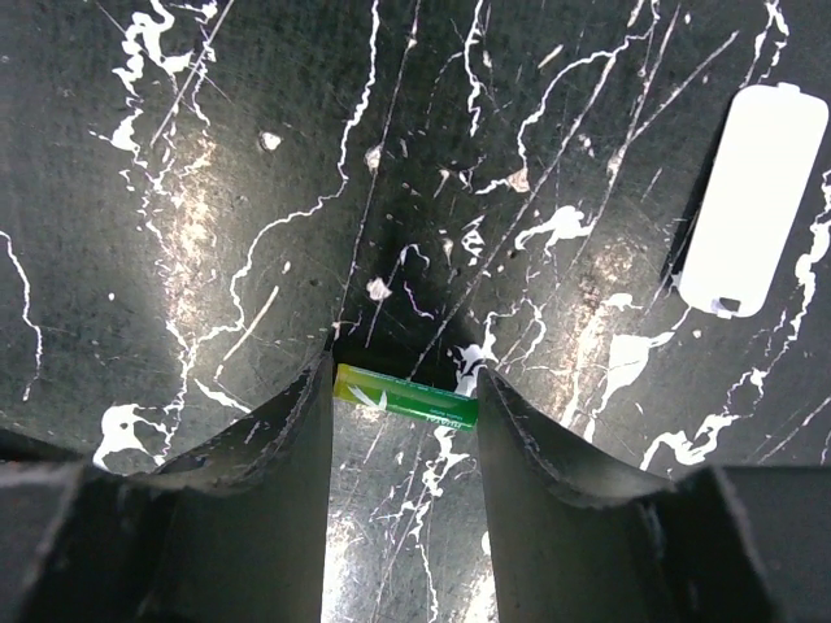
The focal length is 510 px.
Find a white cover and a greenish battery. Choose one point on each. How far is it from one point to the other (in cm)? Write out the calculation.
White cover: at (753, 195), depth ≈ 13.9 cm
Greenish battery: at (405, 397), depth ≈ 15.0 cm
Gap across the image ≈ 11.2 cm
Depth gap = 15.0 − 13.9 = 1.1 cm
Distance = √(gap across the image² + depth gap²) = √(11.2² + 1.1²) = 11.3 cm
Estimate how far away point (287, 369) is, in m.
0.153
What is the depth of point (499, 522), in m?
0.105
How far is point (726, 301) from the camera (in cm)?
14.5
